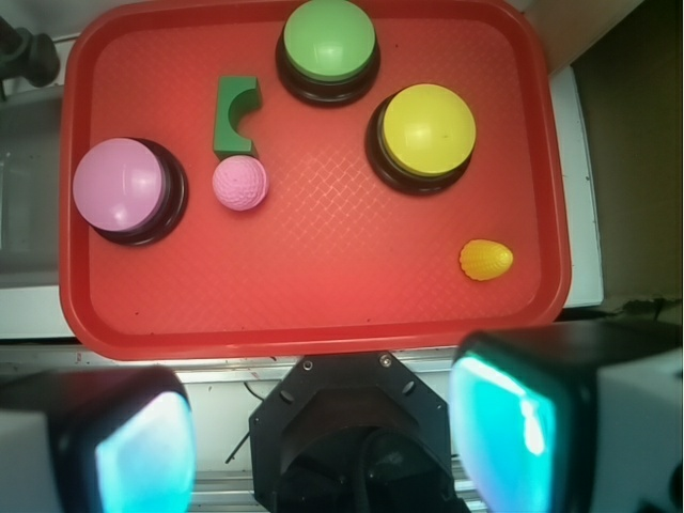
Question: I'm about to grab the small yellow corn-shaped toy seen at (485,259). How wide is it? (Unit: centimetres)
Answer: Looks like 4.1 centimetres.

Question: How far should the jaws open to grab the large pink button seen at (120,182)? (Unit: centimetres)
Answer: It's about 7.0 centimetres across.

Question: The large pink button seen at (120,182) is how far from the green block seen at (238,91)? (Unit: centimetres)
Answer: ~11.2 centimetres

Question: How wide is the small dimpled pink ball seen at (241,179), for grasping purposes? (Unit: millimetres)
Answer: Something like 40 millimetres.

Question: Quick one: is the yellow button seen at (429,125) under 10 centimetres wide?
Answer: Yes

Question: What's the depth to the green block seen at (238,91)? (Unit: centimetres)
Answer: 26.2 centimetres from the camera.

